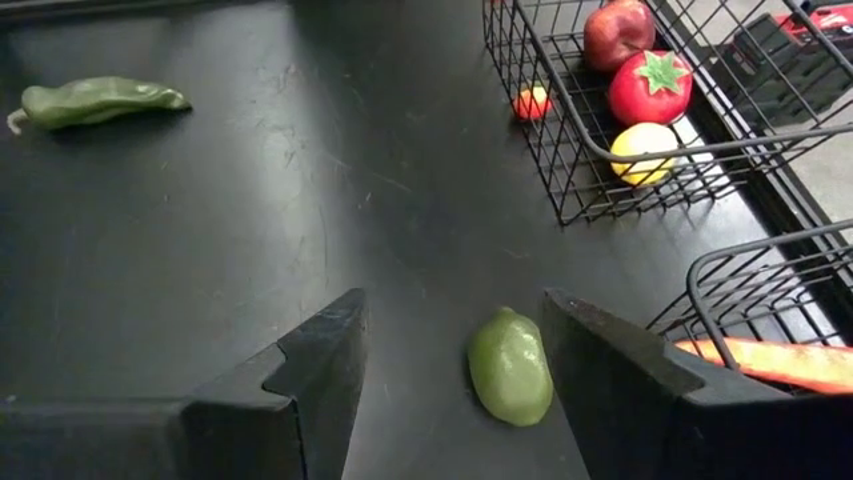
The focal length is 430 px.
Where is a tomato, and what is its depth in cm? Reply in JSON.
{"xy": [651, 87], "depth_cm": 37.6}
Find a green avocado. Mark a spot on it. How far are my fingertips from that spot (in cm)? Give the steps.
Where the fingertips would meet: pixel (466, 310), depth ≈ 10.9 cm
Green avocado: pixel (511, 364), depth ≈ 27.6 cm
Forward = object depth - fingertip depth = 27.6 - 10.9 = 16.7 cm
Right of the fingertips ≈ 4.5 cm
Down from the fingertips ≈ 6.3 cm
Straight-line distance = sqrt(forward^2 + right^2 + down^2) = sqrt(16.7^2 + 4.5^2 + 6.3^2) = 18.4 cm
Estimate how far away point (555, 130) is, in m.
0.428
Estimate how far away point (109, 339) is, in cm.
31.0
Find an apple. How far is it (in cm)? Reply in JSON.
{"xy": [620, 30], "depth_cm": 41.0}
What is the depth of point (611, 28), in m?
0.412
